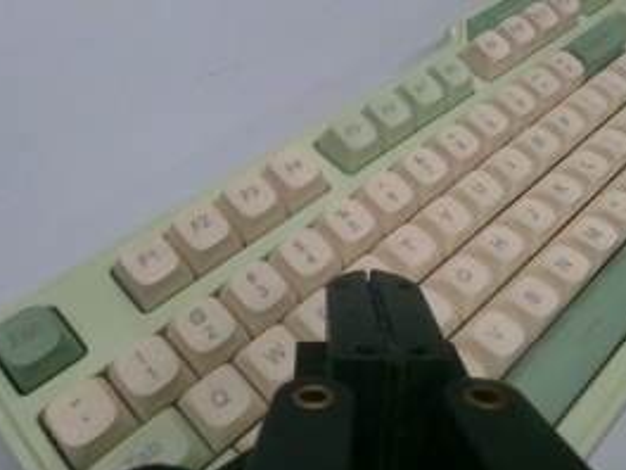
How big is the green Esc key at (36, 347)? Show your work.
Physical span ≈ 1.9 cm
Opposite edges: (14, 314), (54, 373)
Span in the image = √((54 − 14)² + (373 − 314)²) = 71 px
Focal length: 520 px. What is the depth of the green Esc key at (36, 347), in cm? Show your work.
Depth = focal length × physical span / span in the image = 520 × 1.9 / 71 = 13.9 cm
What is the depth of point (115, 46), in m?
0.27
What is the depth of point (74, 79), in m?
0.26
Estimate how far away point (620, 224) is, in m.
0.18
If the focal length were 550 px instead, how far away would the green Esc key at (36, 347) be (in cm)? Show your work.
Depth = focal length × physical span / span in the image = 550 × 1.9 / 71 = 14.7 cm
